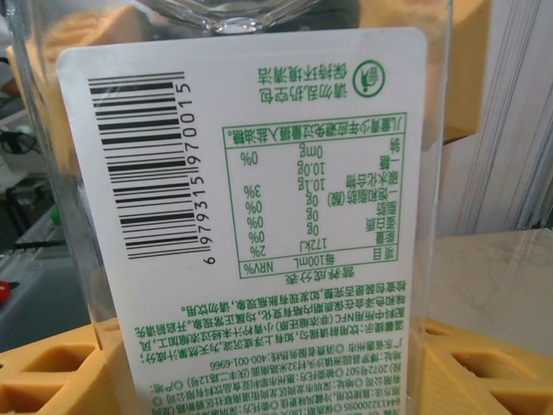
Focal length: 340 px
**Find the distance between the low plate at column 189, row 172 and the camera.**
Not in frame.

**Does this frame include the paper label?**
Yes.

